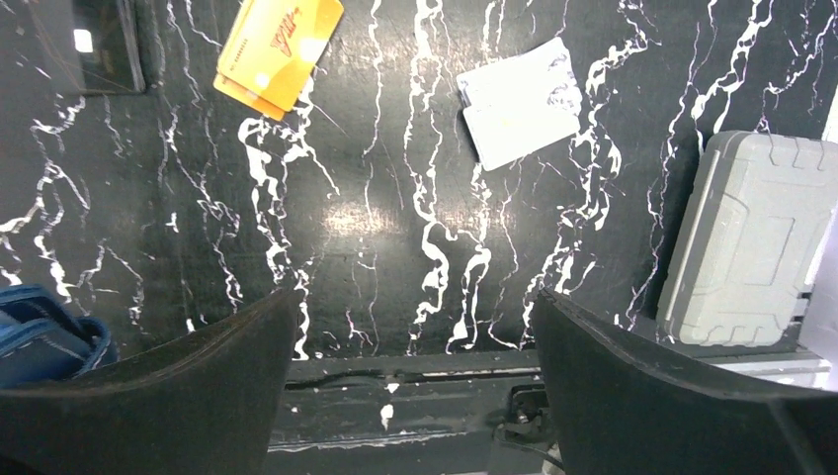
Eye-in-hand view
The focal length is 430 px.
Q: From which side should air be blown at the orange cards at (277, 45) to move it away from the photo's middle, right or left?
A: Right.
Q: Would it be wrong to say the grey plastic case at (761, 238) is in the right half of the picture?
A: No.
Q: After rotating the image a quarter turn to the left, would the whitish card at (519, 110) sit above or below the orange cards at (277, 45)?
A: Above.
